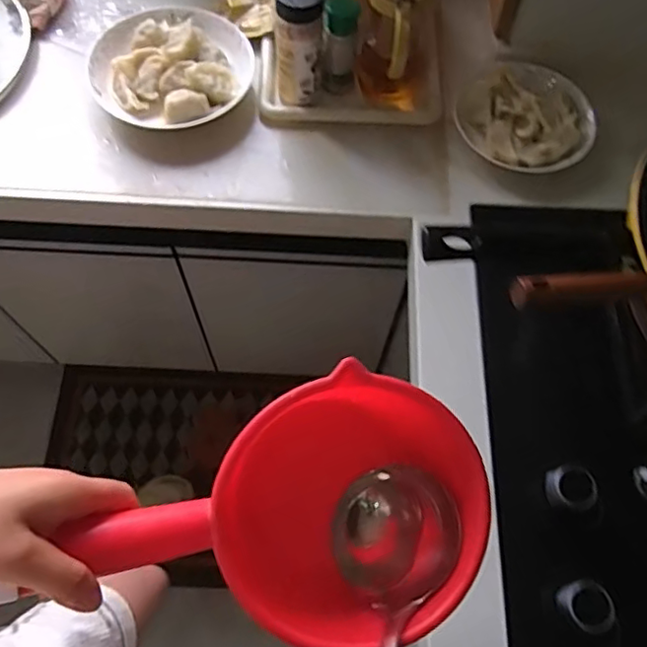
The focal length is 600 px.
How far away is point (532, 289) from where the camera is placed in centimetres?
43.8

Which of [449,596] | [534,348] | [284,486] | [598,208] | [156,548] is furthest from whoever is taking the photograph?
[534,348]

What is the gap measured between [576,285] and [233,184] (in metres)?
0.446

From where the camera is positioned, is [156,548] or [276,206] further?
[276,206]

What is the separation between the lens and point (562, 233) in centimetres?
72.4

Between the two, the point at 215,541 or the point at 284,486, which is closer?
the point at 215,541

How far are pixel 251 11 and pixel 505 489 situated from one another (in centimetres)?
73.5

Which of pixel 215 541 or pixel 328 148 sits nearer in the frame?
pixel 215 541

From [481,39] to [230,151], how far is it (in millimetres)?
369

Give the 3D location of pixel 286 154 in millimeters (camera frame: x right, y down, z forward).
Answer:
(-47, -213, 761)

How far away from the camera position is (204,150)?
2.536ft

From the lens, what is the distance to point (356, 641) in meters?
0.364

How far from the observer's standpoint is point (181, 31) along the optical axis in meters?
0.805

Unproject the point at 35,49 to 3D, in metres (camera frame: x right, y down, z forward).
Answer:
(-0.400, -0.381, 0.839)

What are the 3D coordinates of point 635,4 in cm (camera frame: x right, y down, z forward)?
(35.3, -36.1, 68.2)

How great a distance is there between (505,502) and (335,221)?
0.429 meters

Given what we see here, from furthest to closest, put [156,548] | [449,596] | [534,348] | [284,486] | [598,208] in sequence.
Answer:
[534,348] → [598,208] → [284,486] → [449,596] → [156,548]

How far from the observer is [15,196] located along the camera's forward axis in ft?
2.409

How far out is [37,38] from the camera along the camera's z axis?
0.841m

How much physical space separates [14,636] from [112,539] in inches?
12.61

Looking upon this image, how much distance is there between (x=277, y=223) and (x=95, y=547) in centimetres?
49.1

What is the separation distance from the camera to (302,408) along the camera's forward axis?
457 mm

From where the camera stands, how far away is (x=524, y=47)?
77.4 cm
